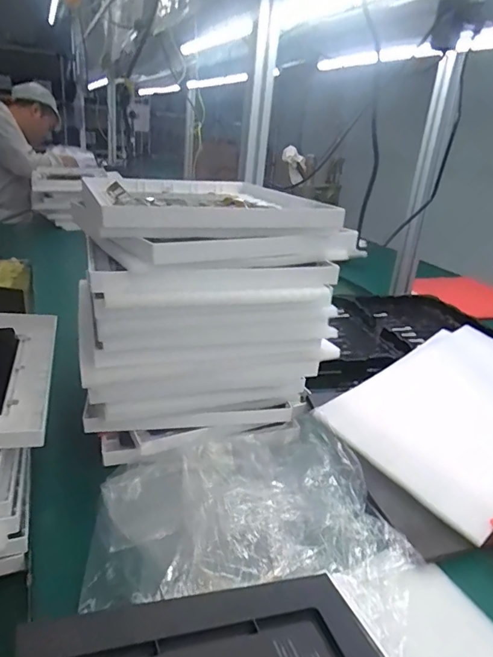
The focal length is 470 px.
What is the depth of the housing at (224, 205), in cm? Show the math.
Edge pixels: (72, 208), (341, 208)
Real size ~ 33.7 cm
Apparent size = 341 - 72 = 269 px
Depth = focal length * real size / apparent size = 470 * 33.7 / 269 = 58.9 cm
